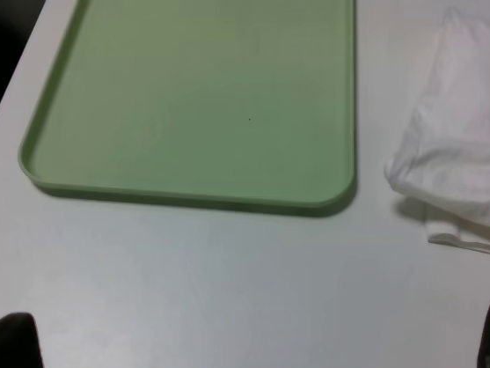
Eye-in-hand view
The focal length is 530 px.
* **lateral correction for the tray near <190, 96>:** left
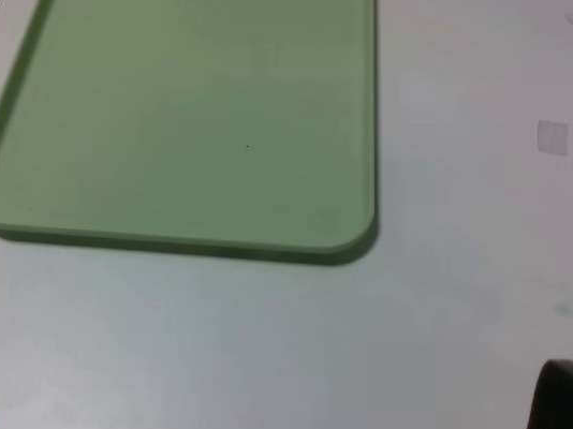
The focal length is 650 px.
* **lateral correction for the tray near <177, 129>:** left
